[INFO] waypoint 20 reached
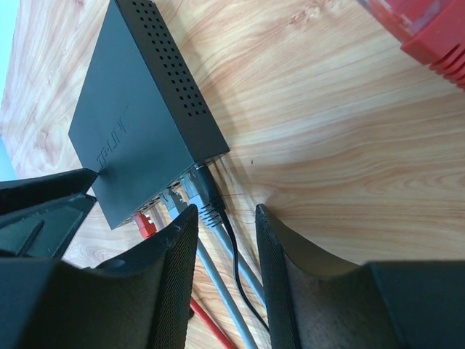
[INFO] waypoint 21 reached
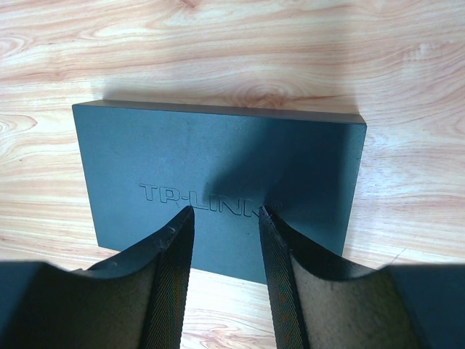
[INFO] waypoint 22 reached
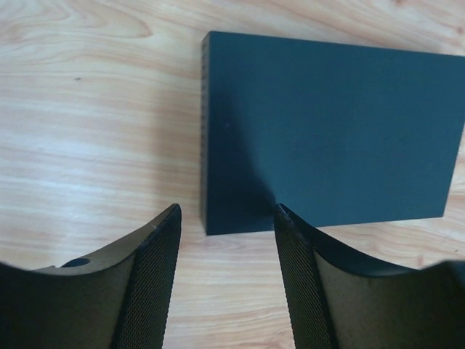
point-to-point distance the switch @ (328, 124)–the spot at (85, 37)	12.9 cm
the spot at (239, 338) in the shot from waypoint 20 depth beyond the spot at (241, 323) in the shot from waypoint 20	2.8 cm
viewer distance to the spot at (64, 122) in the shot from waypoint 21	19.9 cm
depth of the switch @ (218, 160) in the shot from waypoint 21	14.6 cm
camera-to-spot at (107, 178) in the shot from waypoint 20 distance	22.2 cm
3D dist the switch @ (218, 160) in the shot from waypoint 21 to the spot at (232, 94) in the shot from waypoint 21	4.0 cm
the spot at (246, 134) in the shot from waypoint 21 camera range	13.6 cm
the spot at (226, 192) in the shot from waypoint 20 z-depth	16.6 cm
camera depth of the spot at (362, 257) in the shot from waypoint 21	16.9 cm
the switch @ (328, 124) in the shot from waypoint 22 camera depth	14.9 cm
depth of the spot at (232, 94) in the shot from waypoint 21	15.7 cm
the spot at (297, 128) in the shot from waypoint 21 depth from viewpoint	12.8 cm
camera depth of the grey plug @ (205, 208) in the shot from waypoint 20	15.7 cm
